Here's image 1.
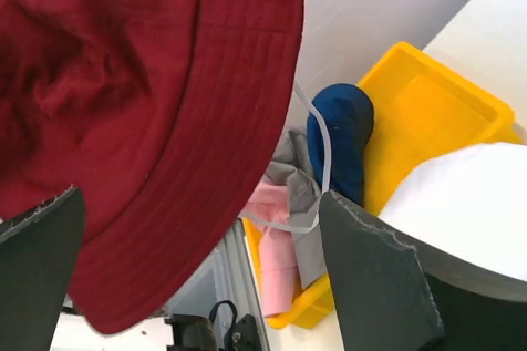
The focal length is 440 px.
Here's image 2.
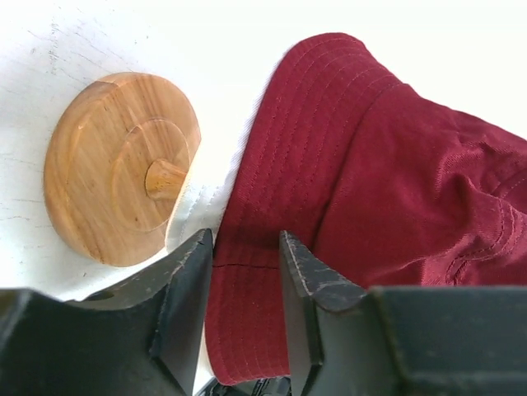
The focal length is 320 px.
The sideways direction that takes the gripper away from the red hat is left.
